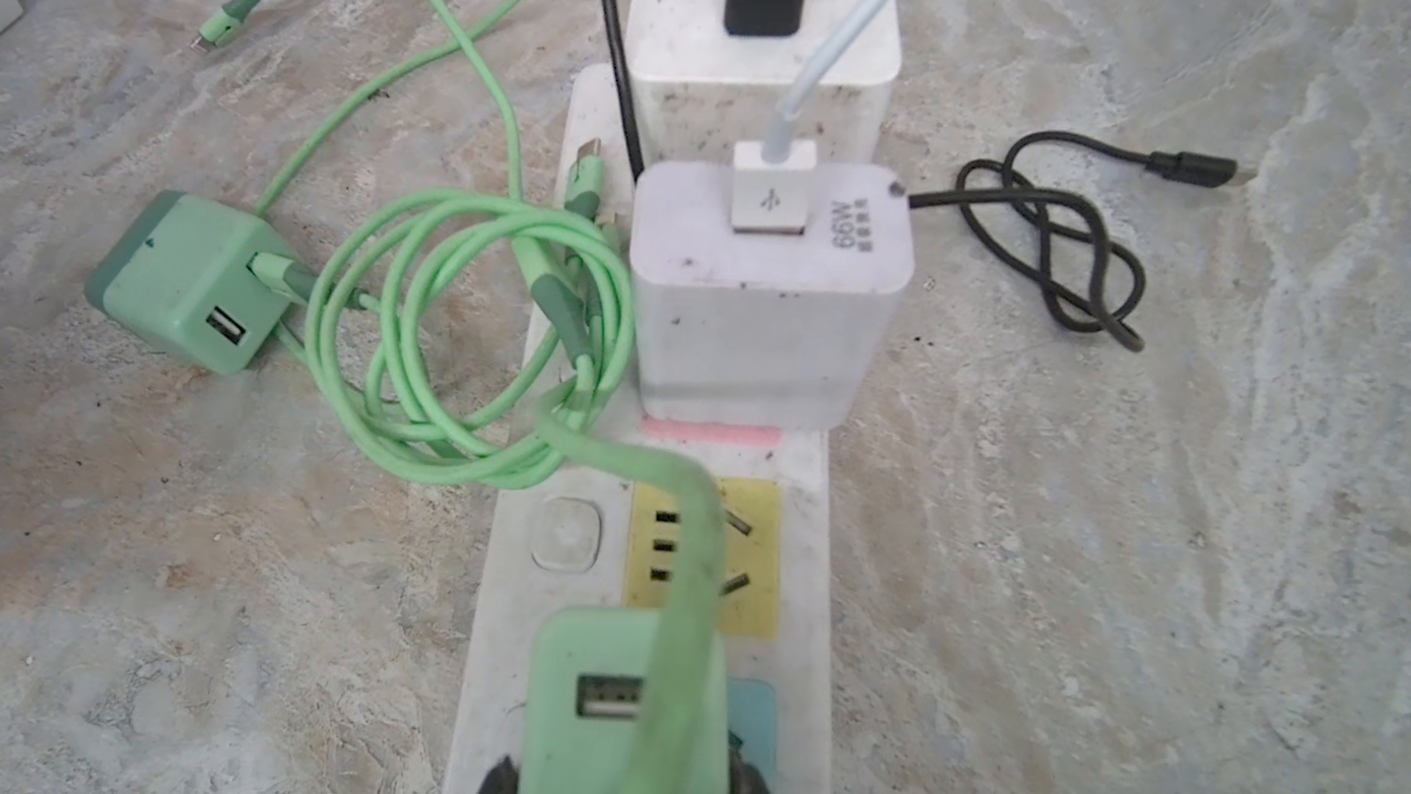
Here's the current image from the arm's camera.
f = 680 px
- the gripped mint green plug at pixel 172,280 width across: 1.9 inches
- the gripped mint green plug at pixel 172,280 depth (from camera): 7.4 inches
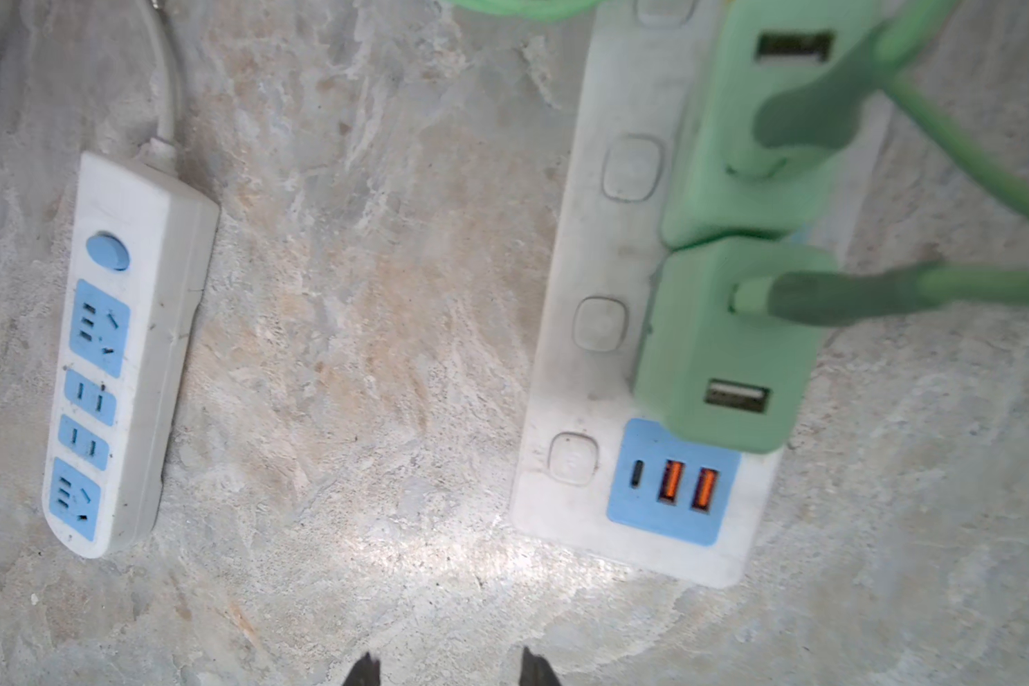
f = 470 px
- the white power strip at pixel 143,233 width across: 2.3 inches
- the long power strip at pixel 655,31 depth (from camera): 5.1 inches
